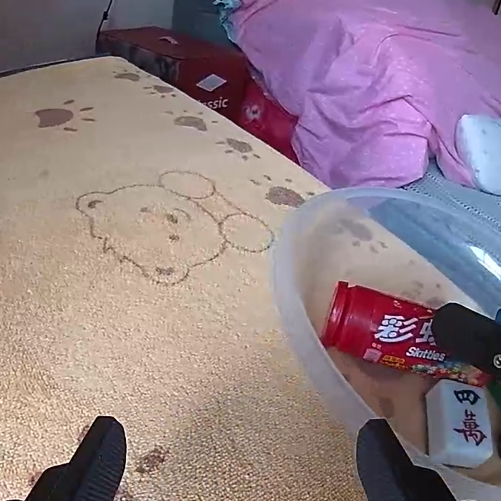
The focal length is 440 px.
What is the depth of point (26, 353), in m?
0.186
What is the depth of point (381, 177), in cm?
107.6
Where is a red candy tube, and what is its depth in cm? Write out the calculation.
Pixel: (383, 329)
Edge pixels: (401, 368), (421, 304)
Span in the image = √((421 − 401)² + (368 − 304)²) = 67 px
Real span ≈ 3.3 cm
Depth = focal length × real span ÷ span in the image = 440 × 3.3 ÷ 67 = 21.7 cm
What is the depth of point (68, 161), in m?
0.296
